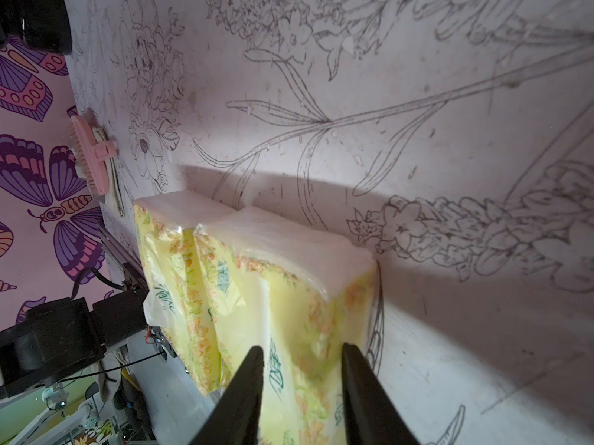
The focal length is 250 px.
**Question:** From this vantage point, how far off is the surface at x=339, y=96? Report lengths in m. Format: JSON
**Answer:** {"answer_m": 0.107}

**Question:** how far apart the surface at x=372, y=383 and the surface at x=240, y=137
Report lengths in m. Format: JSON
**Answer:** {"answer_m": 0.142}

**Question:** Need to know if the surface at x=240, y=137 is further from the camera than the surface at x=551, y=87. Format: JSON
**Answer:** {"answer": true}

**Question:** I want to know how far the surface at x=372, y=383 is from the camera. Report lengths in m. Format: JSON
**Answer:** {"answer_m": 0.073}

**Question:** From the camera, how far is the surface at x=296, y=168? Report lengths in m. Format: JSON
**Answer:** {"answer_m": 0.134}

